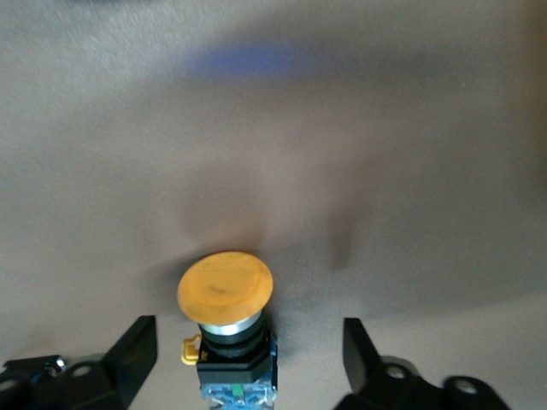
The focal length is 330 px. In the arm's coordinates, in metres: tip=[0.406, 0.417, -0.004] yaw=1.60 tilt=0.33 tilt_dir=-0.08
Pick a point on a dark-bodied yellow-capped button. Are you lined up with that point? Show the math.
Dark-bodied yellow-capped button: pixel (226, 287)
Spot straight below the gripper: (253, 326)
Error right in the image ~ -0.009 m
Error up in the image ~ 0.035 m
Image right, in the arm's axes = (cos(yaw), sin(yaw)) = (cos(1.60), sin(1.60)) = (-0.029, 1.000)
Image up, in the arm's axes = (-sin(yaw), cos(yaw)) = (-1.000, -0.029)
Move = error right * image right + error up * image up = -0.009 * (-0.029, 1.000) + 0.035 * (-1.000, -0.029) = (-0.035, -0.010) m
Target = tip + move = (0.406, 0.417) + (-0.035, -0.010) = (0.371, 0.407) m
Length of the move = sqrt((-0.035)**2 + (-0.010)**2) = 0.036 m
Lined up (within 0.02 m)? 0.036 >= 0.02, so no
